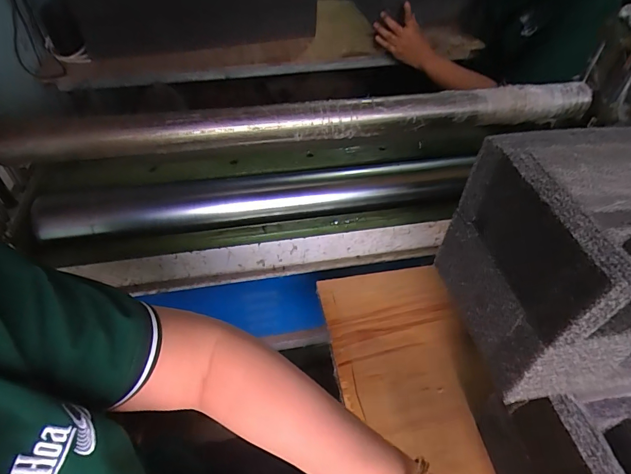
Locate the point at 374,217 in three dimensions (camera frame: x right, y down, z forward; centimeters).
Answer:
(9.3, -3.0, 61.2)

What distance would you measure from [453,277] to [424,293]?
20.3 cm

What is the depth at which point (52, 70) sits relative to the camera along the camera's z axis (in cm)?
95.5

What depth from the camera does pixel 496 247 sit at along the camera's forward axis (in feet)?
0.995

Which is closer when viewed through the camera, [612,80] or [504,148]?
[504,148]

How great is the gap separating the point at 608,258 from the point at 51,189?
64.5cm

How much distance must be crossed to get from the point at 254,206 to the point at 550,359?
0.443m

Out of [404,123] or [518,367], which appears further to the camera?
[404,123]

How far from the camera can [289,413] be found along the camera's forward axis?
12.15 inches

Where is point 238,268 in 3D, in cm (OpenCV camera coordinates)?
(-12.3, 5.1, 62.1)

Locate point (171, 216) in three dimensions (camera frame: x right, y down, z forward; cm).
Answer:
(-21.4, -3.0, 58.3)

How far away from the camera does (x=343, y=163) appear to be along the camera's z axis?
648mm

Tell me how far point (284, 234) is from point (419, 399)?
29.1cm

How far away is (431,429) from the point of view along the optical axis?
0.443m

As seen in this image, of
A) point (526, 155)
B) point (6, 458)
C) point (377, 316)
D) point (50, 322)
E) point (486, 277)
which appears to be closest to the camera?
point (6, 458)

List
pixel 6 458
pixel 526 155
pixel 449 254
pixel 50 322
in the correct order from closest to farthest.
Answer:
pixel 6 458 → pixel 50 322 → pixel 526 155 → pixel 449 254

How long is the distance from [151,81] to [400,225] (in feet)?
2.835

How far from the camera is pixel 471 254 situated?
33.7 cm

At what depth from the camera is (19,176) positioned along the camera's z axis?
53.6 cm

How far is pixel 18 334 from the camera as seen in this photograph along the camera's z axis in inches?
8.10

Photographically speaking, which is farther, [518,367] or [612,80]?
[612,80]

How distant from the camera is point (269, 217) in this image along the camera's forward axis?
0.600 meters

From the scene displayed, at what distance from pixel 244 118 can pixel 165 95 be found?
65.9 cm
